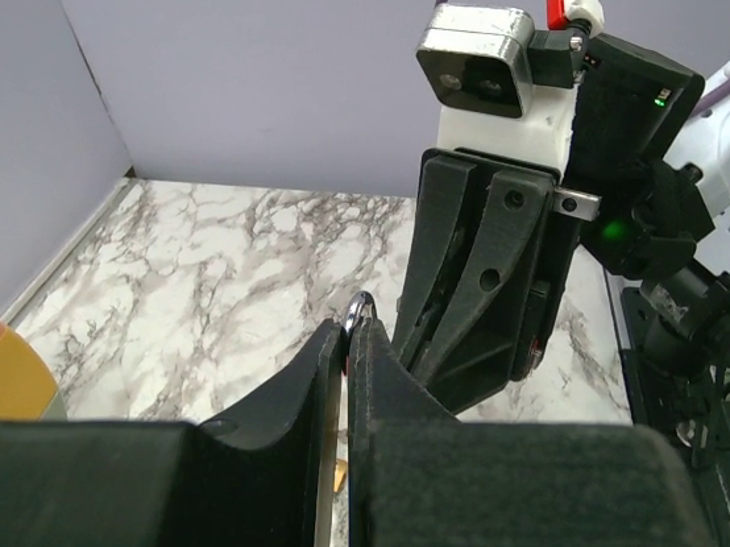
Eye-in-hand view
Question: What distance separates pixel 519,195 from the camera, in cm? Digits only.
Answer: 20.3

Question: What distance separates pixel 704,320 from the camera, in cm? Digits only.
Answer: 42.9

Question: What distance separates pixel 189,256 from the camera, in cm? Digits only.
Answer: 70.4

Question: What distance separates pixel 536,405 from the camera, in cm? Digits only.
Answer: 51.7

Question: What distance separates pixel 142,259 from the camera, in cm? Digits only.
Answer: 70.7

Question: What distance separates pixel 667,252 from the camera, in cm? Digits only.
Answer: 31.0

